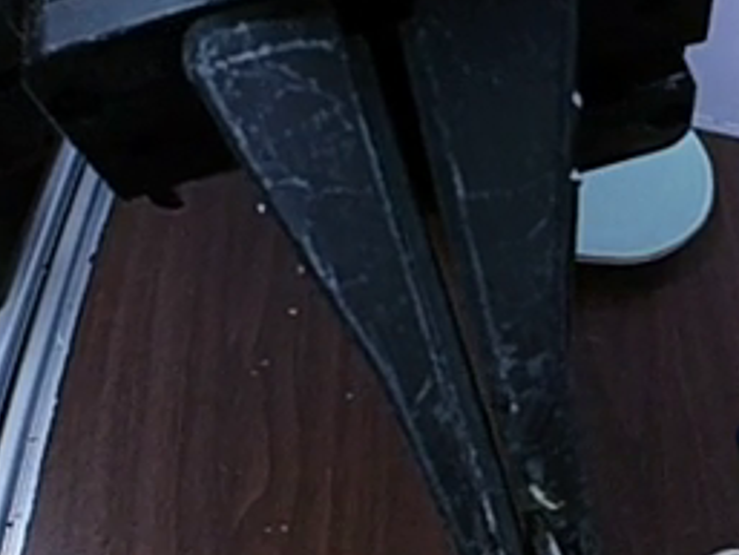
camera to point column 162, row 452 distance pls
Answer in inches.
The camera is 16.4 inches from point column 162, row 452.
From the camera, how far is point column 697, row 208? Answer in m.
Close to 0.552 meters.
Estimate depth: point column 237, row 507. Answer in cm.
Maybe 40.9 centimeters.
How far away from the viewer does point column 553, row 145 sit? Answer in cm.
Close to 10.7 centimeters.
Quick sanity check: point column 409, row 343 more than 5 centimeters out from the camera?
Yes
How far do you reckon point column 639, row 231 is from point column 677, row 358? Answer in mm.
I'd say 79 millimeters.
